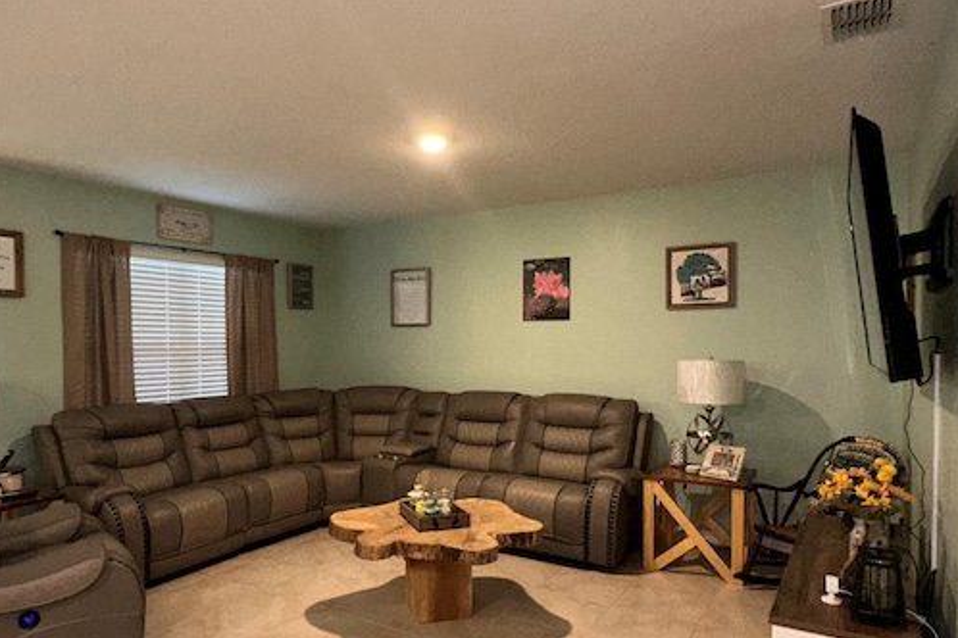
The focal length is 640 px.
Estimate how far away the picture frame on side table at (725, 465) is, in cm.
384.8
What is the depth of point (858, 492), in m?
2.072
